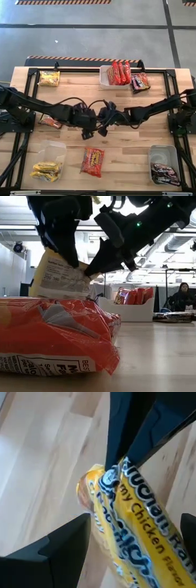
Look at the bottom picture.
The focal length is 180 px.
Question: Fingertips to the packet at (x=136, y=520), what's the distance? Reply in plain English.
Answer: The distance from the fingertips to the packet at (x=136, y=520) is 1.7 cm.

